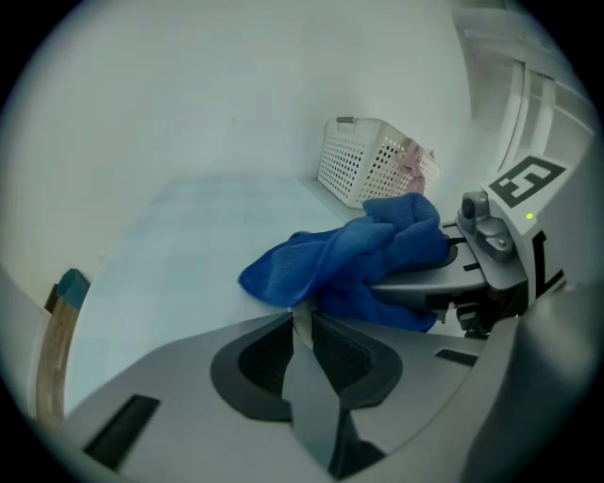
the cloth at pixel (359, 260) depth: 4 inches
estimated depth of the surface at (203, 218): 9 inches
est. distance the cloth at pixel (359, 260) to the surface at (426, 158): 17 inches
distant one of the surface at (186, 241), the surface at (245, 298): the surface at (186, 241)
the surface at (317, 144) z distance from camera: 17 inches
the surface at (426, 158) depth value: 11 inches
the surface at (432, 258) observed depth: 3 inches
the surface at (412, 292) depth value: 3 inches
